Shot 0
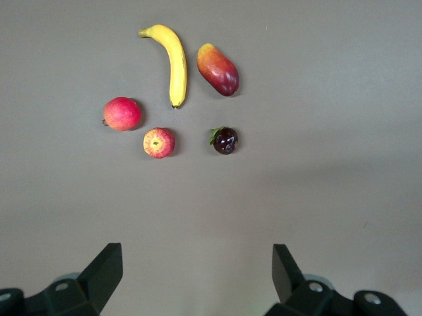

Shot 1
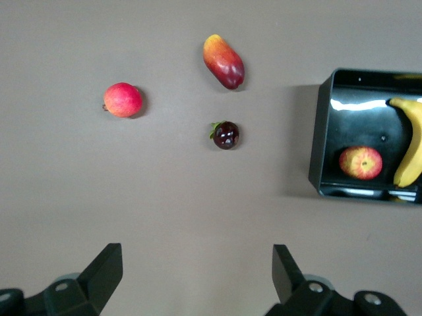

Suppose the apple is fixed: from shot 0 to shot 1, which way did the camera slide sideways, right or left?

left

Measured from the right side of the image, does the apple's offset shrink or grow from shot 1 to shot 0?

grow

